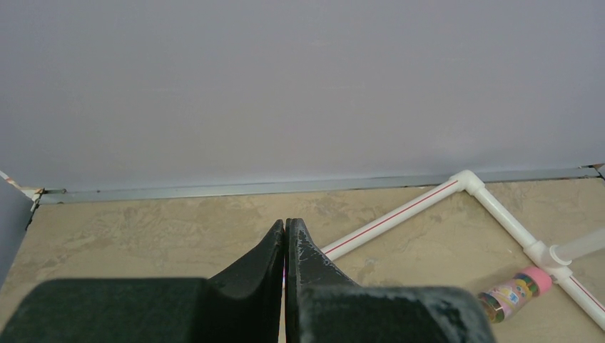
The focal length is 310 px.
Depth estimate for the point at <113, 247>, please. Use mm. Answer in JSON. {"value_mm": 485}
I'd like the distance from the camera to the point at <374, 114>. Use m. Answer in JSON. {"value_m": 0.476}
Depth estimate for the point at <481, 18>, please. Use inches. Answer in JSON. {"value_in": 14.4}
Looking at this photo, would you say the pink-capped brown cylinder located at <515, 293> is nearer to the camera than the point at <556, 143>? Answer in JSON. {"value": true}
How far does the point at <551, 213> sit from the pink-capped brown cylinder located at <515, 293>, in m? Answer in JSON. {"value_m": 0.238}
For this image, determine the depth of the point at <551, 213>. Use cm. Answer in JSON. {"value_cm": 58.8}
